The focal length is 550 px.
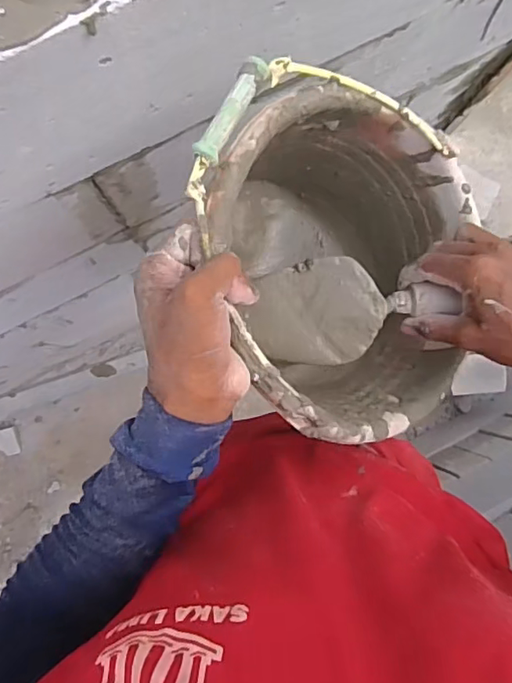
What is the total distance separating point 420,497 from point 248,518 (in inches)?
6.10

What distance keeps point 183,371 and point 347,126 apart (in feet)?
0.80

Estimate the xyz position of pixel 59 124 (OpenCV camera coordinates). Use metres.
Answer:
(-0.149, -0.164, 0.414)

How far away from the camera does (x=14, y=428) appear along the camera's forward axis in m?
1.44

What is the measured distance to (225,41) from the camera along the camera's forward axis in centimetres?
41.8

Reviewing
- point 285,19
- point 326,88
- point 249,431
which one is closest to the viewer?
point 326,88

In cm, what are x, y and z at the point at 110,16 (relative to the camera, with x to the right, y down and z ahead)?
(-8.9, -19.9, 33.5)

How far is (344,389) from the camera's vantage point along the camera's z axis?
0.52 metres

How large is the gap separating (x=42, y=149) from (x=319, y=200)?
0.27m

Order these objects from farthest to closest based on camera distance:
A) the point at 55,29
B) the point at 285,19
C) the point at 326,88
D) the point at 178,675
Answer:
the point at 285,19 > the point at 326,88 > the point at 55,29 > the point at 178,675

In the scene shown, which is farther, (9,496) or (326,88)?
(9,496)

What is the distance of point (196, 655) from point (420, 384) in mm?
331

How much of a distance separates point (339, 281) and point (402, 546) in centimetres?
20.1

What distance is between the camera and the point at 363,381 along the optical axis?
528 millimetres

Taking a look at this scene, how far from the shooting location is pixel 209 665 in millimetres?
243

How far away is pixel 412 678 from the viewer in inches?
9.45

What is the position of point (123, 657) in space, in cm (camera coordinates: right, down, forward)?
(-6.1, 14.6, 25.3)

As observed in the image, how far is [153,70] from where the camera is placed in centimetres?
41.0

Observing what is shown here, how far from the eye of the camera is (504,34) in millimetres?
708

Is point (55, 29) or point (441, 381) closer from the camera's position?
point (55, 29)

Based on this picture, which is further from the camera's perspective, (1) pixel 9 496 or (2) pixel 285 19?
(1) pixel 9 496

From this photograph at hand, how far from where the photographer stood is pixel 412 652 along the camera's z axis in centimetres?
25.7

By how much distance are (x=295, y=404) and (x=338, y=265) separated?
4.74 inches
